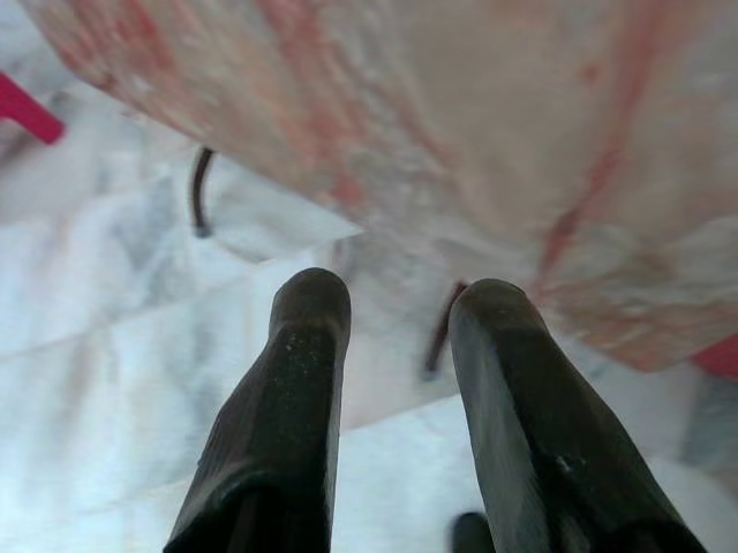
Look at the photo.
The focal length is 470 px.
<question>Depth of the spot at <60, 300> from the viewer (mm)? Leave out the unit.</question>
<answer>809</answer>
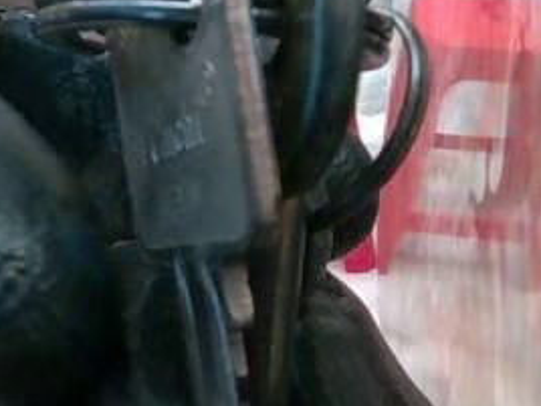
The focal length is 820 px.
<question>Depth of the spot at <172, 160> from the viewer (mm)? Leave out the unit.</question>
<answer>64</answer>
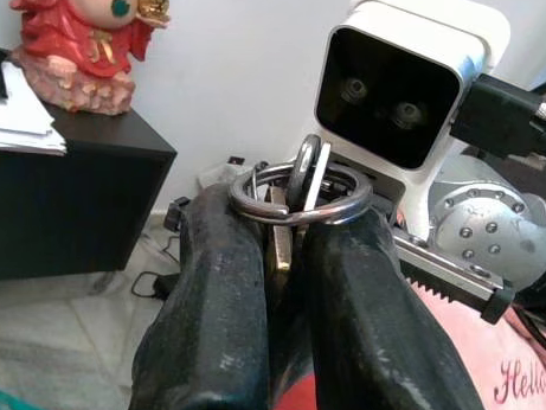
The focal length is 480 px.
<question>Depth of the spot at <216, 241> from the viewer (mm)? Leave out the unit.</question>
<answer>76</answer>
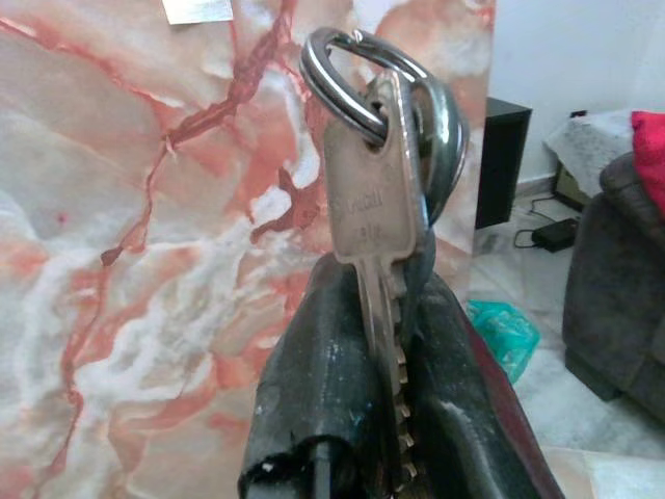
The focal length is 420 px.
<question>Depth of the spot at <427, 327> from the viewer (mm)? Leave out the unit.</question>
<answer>64</answer>
